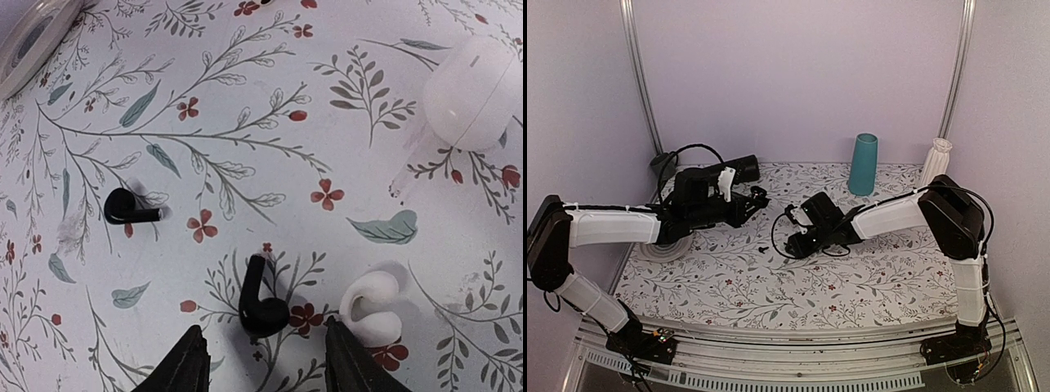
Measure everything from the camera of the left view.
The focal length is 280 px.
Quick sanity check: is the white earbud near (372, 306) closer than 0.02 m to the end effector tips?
nope
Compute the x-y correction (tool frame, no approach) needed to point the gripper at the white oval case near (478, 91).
Roughly 0.083 m to the right and 0.089 m up.
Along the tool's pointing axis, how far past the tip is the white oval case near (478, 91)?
0.028 m or so.
